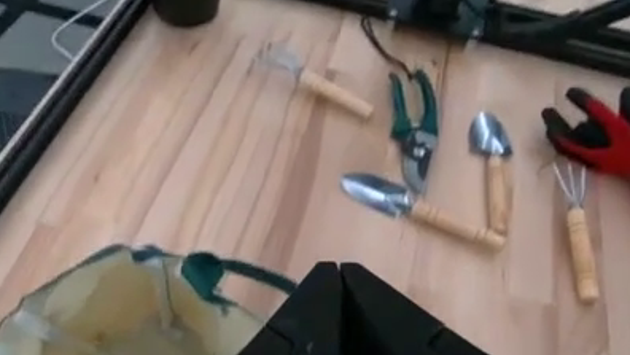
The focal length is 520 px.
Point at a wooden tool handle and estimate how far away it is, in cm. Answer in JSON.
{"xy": [318, 85], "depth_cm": 59.3}
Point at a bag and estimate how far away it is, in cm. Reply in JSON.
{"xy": [132, 323], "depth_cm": 39.1}
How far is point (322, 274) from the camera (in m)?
0.10
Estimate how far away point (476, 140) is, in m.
0.58
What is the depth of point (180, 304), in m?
0.34
